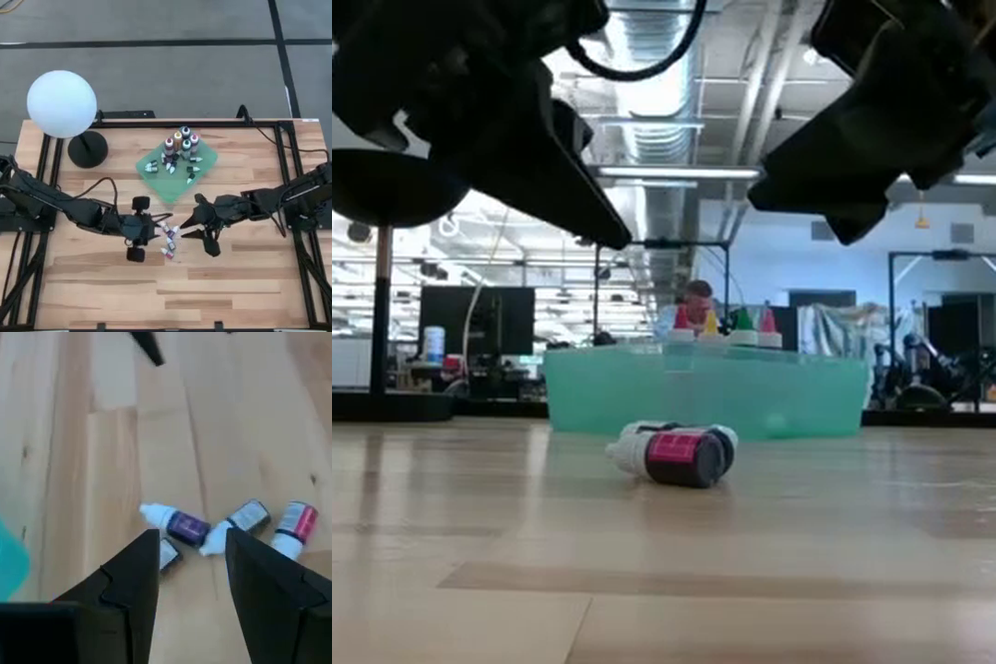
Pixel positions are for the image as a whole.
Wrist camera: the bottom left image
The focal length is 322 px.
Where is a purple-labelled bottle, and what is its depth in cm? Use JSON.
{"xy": [177, 522], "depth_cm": 20.6}
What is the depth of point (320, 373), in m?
0.256
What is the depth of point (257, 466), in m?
0.231
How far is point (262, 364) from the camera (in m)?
0.272
